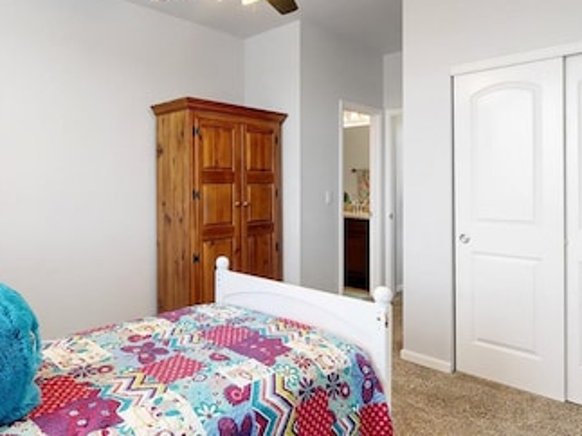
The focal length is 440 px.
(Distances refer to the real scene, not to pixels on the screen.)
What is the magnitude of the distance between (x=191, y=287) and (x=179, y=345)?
4.90 feet

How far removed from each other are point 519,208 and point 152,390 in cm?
235

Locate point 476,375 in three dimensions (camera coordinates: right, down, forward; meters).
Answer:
(1.14, 0.98, 3.00)

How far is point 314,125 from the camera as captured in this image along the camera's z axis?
3918mm

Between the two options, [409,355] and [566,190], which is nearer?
[566,190]

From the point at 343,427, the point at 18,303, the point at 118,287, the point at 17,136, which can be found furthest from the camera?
the point at 118,287

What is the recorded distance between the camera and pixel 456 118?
2929 mm

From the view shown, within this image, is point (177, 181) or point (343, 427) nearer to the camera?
point (343, 427)

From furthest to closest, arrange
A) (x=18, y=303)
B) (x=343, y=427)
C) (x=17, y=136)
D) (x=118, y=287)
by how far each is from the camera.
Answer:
(x=118, y=287) → (x=17, y=136) → (x=343, y=427) → (x=18, y=303)

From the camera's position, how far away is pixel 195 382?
4.47 ft

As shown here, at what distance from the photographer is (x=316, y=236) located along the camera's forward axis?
401cm

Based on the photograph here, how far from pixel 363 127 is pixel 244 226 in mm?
3327

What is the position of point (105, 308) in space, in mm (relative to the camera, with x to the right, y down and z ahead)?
(-1357, 649, 3098)

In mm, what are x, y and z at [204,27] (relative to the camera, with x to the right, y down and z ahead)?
(-775, -1678, 3666)

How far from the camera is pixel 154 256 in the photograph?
11.2 feet

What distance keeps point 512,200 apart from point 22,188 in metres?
3.03

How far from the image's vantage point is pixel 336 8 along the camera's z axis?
341 centimetres

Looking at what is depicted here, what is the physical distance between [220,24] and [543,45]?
2409mm

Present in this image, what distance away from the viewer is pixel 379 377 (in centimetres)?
176

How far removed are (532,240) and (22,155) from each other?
10.3 ft

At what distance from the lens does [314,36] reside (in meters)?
3.81

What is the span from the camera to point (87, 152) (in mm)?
2952
